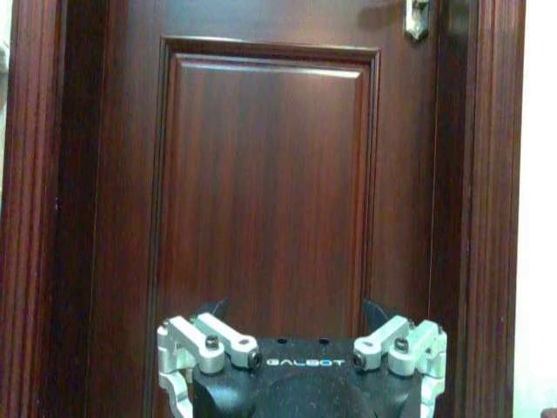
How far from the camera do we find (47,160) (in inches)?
17.55

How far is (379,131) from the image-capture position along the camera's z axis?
55.8cm

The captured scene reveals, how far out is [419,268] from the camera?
1.795 ft

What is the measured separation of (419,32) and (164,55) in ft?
1.678

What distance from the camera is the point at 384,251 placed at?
0.552m

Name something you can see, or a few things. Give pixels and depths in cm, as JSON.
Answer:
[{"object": "door handle plate", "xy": [416, 20], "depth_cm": 55.3}, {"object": "door panel", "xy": [260, 183], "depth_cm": 55.7}]

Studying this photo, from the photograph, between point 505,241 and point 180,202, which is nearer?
point 505,241

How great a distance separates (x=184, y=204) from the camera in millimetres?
556

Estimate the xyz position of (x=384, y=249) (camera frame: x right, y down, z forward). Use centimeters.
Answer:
(19.7, 5.5, 55.2)

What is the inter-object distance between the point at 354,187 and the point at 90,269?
0.530m

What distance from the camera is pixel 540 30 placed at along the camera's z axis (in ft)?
1.516

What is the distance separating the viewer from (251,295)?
1.814 feet

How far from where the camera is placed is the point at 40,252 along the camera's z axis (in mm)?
441

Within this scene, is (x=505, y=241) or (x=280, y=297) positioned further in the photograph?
(x=280, y=297)

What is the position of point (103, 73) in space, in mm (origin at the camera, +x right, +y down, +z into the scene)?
(-359, -206, 548)

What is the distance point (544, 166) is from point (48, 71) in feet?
2.669

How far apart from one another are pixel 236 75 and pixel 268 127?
10.4cm
